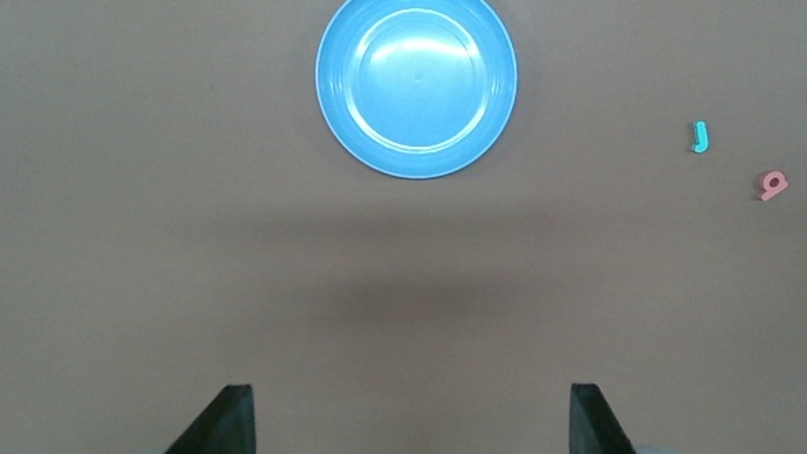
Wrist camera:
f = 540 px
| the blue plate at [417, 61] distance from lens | 540 millimeters |
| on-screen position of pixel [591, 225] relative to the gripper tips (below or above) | above |
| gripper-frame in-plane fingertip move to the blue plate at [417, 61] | 20 millimeters left, 161 millimeters up |
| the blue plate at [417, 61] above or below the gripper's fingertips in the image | above |
